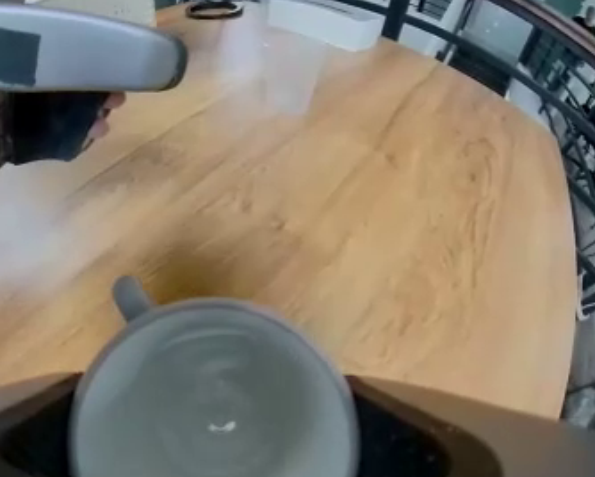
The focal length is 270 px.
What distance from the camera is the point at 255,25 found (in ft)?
1.634

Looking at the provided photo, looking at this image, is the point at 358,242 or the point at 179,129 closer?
the point at 358,242

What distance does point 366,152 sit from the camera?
0.951 ft

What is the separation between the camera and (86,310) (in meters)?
0.143

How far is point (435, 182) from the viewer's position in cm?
28.7

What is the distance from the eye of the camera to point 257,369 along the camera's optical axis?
87 millimetres

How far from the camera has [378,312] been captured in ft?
0.634

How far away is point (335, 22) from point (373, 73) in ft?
0.468

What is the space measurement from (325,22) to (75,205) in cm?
53.8

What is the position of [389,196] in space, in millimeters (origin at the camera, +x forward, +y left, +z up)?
(259, -86, 39)

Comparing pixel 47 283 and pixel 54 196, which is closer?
pixel 47 283

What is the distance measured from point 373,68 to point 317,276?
1.352 ft

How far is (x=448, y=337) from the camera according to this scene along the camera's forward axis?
0.641ft

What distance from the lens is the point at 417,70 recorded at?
47.6cm

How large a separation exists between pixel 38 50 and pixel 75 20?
0.017 m

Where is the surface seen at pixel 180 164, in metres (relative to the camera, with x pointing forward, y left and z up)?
(0.232, 0.107, 0.072)

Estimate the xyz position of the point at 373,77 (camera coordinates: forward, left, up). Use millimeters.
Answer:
(410, -132, 254)

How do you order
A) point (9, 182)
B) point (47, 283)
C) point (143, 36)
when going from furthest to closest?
point (9, 182), point (47, 283), point (143, 36)

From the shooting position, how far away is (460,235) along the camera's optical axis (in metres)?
0.253

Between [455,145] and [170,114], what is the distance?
360mm

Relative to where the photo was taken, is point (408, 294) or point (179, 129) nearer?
point (408, 294)

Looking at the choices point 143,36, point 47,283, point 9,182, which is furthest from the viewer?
point 9,182

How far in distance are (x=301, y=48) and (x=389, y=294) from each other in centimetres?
26.2
